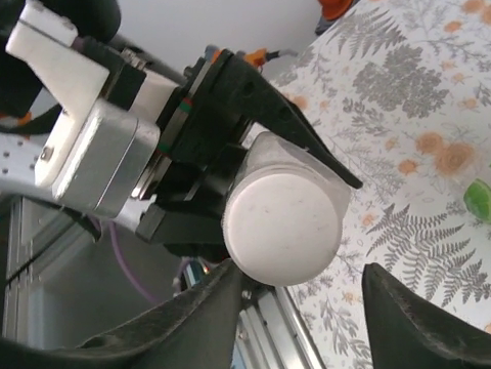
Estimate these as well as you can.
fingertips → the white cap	2.6 centimeters.
